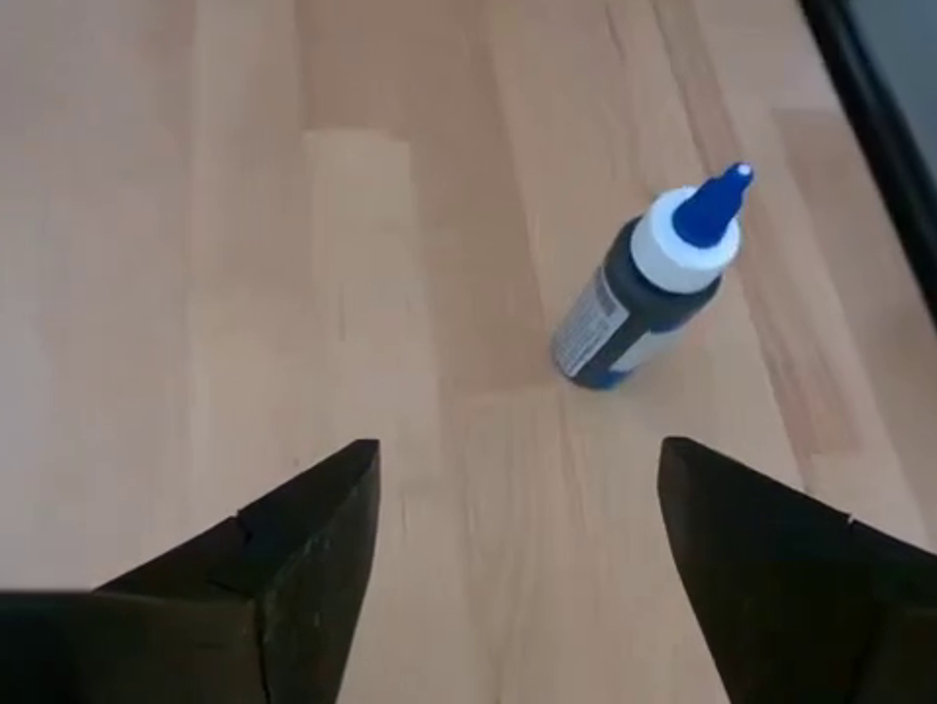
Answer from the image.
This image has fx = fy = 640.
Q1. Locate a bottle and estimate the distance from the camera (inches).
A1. [643, 295], 7.5 inches

